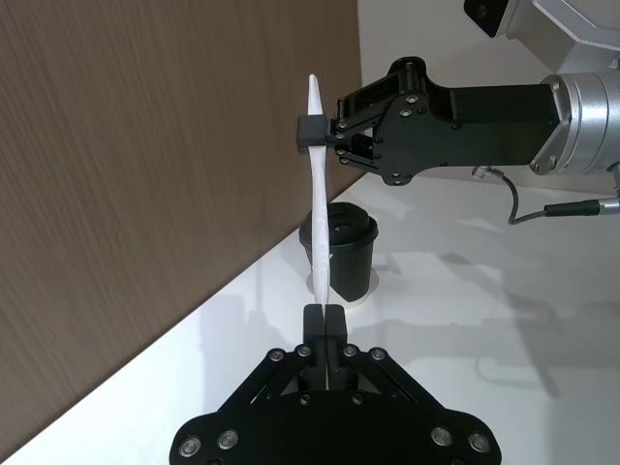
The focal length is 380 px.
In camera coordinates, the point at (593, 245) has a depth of 52.5 centimeters.
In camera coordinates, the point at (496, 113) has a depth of 20.3 centimeters.
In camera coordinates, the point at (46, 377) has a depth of 35.4 centimeters.
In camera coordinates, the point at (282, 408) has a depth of 11.6 centimeters.
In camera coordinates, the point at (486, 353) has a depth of 38.3 centimeters.
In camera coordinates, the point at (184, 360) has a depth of 41.8 centimeters.
